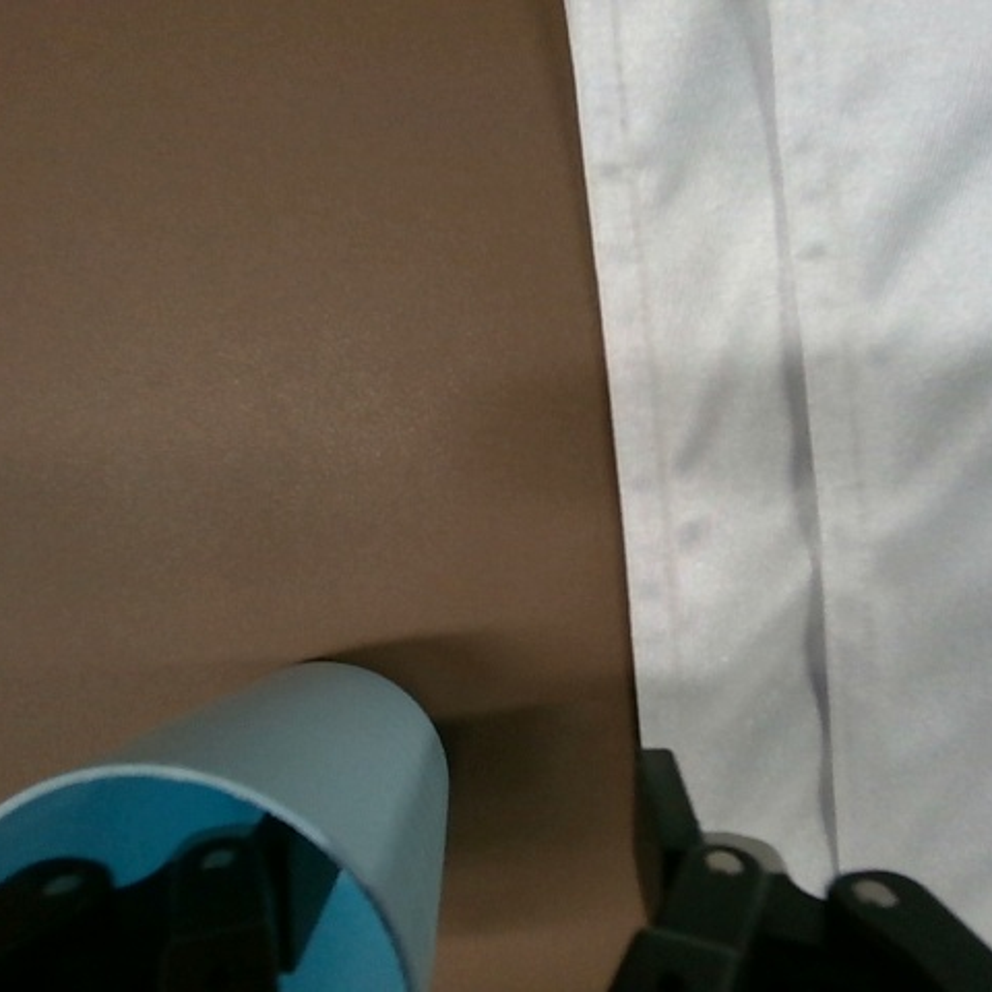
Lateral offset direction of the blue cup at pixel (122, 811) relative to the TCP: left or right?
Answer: Left
